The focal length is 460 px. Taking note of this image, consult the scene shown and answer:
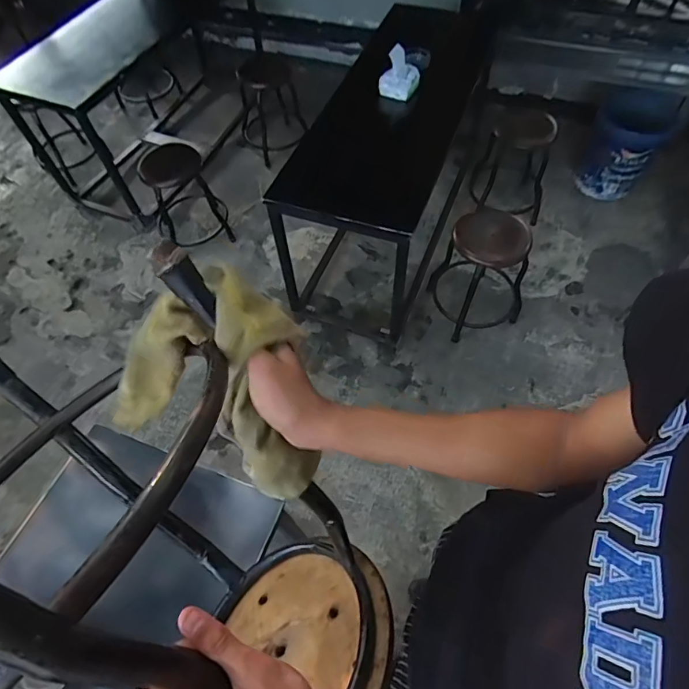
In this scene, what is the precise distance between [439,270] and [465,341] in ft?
1.122

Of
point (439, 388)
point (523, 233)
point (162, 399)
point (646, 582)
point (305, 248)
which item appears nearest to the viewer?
point (646, 582)

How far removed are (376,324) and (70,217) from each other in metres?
1.524

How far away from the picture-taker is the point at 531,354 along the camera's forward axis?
1.696m

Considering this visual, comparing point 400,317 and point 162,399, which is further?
point 400,317

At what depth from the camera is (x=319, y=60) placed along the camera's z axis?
2512 mm

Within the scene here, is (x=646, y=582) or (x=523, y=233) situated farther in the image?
(x=523, y=233)

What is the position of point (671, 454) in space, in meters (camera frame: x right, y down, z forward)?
(0.176, 0.059, 0.244)

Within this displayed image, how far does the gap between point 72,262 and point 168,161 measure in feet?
2.271

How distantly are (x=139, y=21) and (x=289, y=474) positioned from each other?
2.603 metres

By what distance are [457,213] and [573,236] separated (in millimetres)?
513

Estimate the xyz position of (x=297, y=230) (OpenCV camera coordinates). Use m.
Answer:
(-0.209, -0.507, 2.037)

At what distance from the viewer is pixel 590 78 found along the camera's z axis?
6.329 ft

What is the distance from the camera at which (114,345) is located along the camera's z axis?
182.4 cm

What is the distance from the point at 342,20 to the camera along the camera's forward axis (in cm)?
232.9

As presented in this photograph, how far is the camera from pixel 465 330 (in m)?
1.739

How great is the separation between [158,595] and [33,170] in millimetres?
2345

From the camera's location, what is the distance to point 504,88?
2280mm

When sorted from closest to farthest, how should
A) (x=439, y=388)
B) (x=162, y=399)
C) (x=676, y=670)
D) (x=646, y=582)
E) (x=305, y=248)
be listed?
(x=676, y=670) < (x=646, y=582) < (x=162, y=399) < (x=439, y=388) < (x=305, y=248)

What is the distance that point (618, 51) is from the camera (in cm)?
199.6

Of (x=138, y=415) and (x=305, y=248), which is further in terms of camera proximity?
(x=305, y=248)

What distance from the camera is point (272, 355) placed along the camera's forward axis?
359mm

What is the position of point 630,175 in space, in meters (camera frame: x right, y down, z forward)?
(1.289, -0.760, 2.054)
